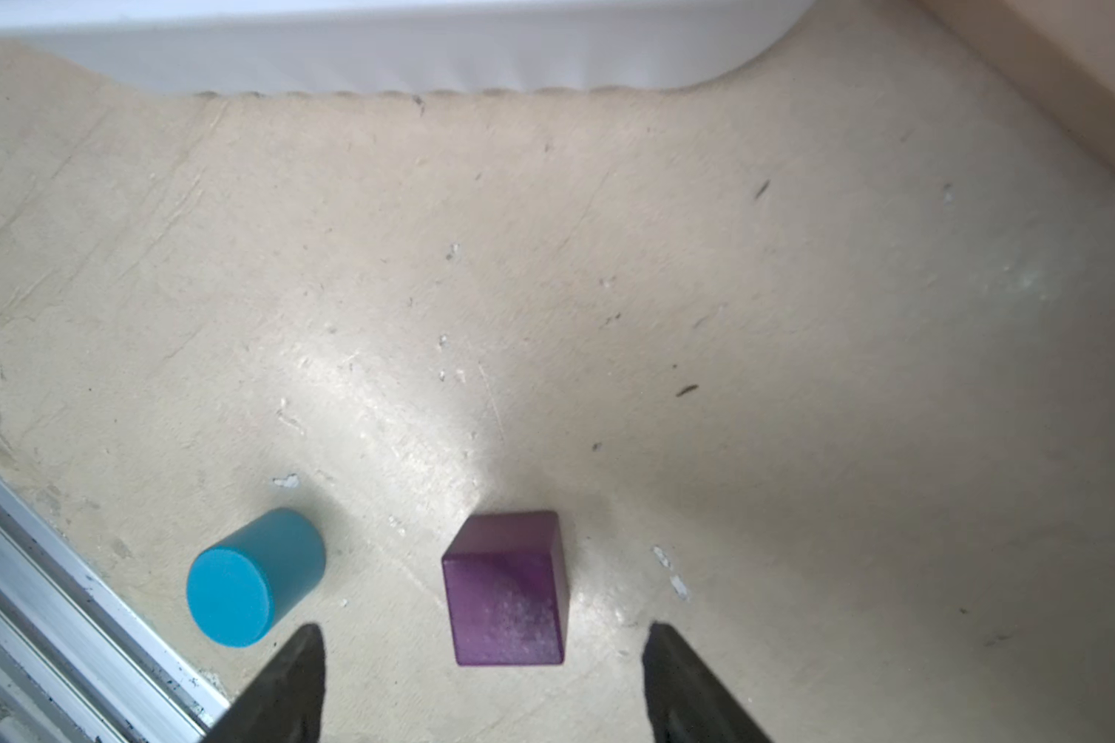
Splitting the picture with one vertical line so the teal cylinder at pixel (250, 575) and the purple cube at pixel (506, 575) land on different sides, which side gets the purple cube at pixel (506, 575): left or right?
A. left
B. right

B

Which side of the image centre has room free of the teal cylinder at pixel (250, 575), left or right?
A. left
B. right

B

